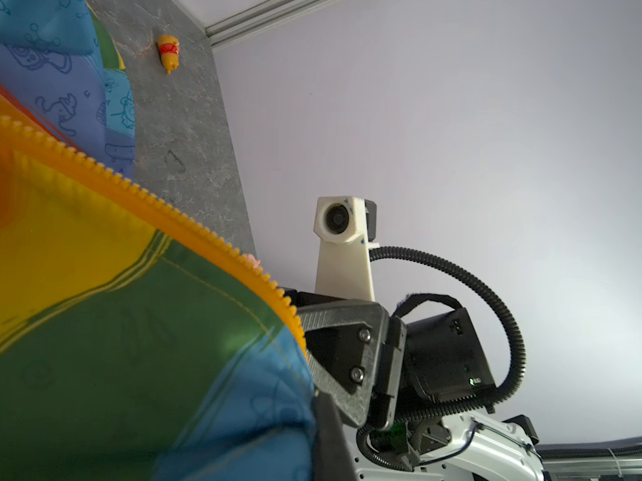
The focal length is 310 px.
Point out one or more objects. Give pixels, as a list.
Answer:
- jacket (45, 323)

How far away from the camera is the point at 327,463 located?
6.6 centimetres

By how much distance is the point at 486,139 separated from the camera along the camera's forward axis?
67.0 cm

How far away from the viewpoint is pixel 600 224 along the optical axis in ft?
2.155

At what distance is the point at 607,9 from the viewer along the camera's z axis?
2.018 ft

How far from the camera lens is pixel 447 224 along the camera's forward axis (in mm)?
699

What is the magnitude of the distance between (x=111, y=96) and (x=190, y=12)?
0.451 m

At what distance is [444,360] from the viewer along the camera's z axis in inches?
8.65

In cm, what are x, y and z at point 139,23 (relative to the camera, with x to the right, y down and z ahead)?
(-27.3, -30.4, 44.6)

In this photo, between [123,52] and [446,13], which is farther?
[446,13]

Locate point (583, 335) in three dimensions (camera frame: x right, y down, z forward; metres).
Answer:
(0.538, 0.184, 0.682)

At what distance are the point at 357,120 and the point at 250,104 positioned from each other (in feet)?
0.826

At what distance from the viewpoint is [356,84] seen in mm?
691

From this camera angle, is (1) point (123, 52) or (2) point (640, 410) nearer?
(1) point (123, 52)

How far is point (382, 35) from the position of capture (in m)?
0.674

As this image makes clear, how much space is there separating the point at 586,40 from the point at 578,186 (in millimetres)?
258

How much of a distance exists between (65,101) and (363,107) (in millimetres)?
575

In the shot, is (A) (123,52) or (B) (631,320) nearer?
(A) (123,52)
